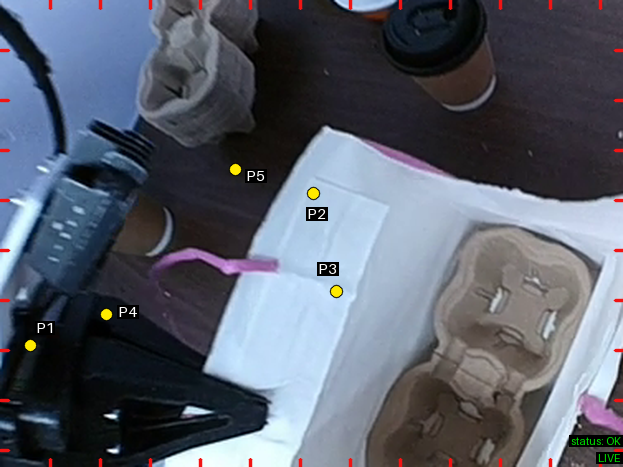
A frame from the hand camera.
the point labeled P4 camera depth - 211 millimeters
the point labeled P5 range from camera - 611 millimeters
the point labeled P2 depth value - 211 millimeters
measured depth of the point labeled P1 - 183 millimeters
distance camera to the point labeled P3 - 226 millimeters
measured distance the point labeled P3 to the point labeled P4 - 93 millimeters
